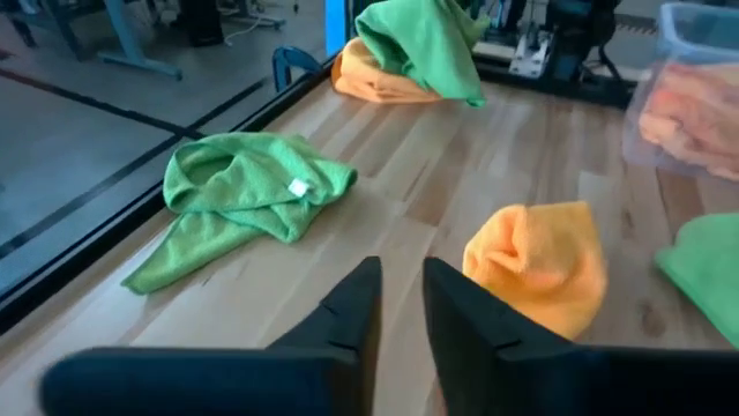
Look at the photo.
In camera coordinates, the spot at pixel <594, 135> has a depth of 0.53 meters.
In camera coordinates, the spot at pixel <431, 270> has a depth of 0.10 meters.
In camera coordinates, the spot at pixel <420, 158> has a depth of 0.47 meters.
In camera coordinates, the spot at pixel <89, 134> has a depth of 2.05 meters.
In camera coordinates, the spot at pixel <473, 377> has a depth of 0.07 meters.
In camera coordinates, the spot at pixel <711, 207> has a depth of 0.42 meters.
